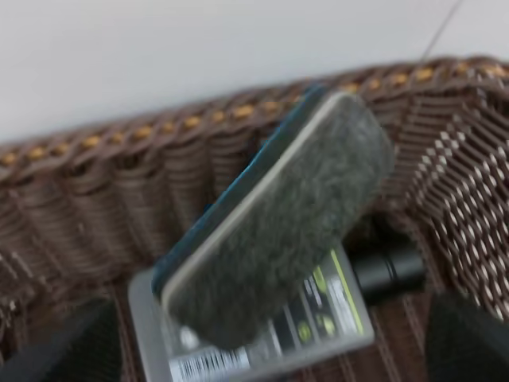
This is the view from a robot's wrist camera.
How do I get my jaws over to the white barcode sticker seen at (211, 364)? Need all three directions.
25 mm left / 80 mm down / 70 mm forward

